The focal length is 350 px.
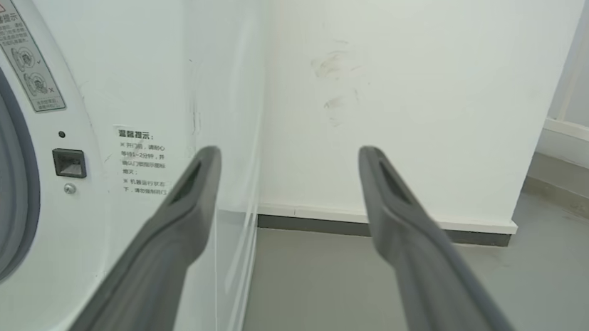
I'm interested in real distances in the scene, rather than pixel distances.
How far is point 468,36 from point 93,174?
811 millimetres

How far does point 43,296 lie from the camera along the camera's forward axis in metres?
0.325

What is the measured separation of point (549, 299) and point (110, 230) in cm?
95.5

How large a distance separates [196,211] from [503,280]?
0.987 metres

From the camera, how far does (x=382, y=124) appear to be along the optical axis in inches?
34.42

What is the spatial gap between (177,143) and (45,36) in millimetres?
112

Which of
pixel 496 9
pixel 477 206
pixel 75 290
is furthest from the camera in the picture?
pixel 477 206

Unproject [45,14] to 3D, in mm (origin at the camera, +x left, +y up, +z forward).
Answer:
(147, 89, 194)

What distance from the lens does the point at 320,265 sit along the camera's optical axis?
2.906 ft

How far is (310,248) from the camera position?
0.937 m

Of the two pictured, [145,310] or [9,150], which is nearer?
[145,310]

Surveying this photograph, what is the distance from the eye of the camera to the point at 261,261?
34.95 inches

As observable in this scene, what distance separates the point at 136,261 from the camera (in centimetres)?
7.2

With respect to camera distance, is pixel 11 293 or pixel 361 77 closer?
pixel 11 293

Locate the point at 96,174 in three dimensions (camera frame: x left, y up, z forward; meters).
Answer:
(0.149, -0.007, 0.261)

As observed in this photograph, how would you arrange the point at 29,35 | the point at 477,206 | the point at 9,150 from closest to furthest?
the point at 29,35 < the point at 9,150 < the point at 477,206

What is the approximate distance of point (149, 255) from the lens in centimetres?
7.4

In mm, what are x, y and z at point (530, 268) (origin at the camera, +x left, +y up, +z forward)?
(-604, -263, 919)

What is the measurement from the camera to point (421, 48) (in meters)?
0.794

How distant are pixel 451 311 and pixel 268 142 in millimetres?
848

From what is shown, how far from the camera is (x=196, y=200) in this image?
0.285 ft

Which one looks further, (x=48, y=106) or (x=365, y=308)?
(x=365, y=308)

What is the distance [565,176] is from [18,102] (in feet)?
5.191
